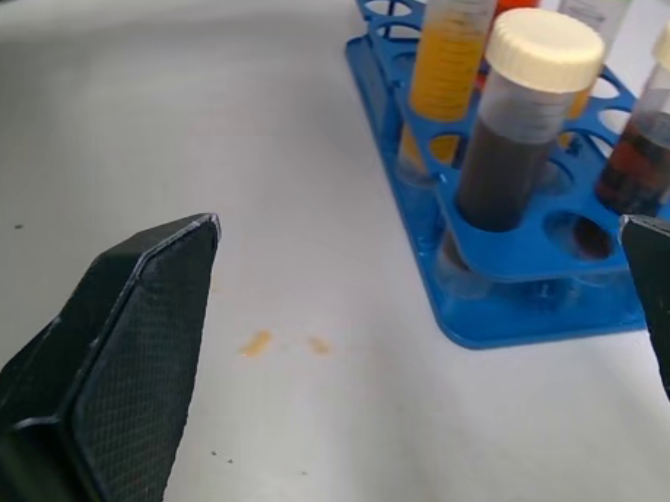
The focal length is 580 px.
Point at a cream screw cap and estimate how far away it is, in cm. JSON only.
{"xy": [545, 51], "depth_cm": 17.0}
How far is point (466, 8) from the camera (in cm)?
22.9
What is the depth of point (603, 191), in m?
0.23
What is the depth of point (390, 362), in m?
0.22
